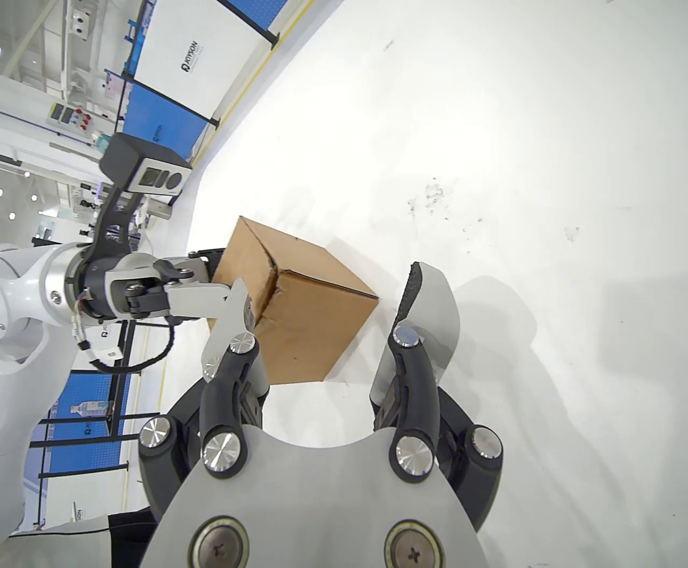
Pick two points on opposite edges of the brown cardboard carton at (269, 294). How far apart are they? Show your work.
Real size ≈ 10.9 cm
Edge pixels: (221, 259), (344, 350)
Size in pixels = √((344 - 221)² + (350 - 259)²) = 153 px
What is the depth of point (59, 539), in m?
0.511
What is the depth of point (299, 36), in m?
1.799
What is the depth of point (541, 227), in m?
0.110
